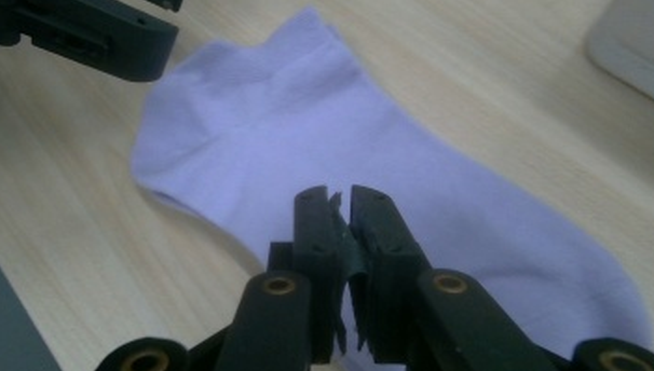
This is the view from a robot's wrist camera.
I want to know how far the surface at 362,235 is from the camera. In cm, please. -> Approximately 8.3 centimetres
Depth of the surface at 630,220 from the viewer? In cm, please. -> Approximately 14.4 centimetres
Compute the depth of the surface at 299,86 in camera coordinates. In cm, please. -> Approximately 17.6 centimetres
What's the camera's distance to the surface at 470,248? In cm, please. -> Approximately 14.7 centimetres
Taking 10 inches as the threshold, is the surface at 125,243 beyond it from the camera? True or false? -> False
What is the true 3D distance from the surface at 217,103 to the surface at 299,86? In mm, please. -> Approximately 37 millimetres
